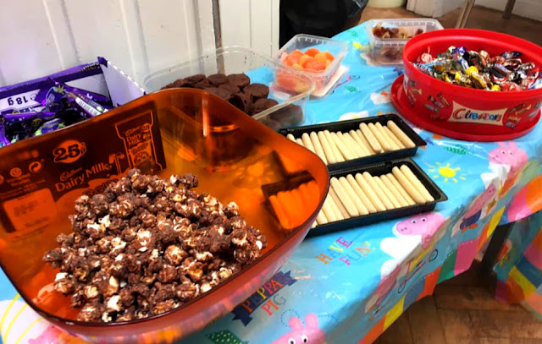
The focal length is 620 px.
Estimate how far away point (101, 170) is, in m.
0.673
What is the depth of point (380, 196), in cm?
71.7
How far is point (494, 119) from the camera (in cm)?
81.0
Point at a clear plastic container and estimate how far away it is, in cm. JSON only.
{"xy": [257, 75], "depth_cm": 94.5}
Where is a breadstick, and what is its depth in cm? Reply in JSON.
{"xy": [370, 193], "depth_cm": 71.8}
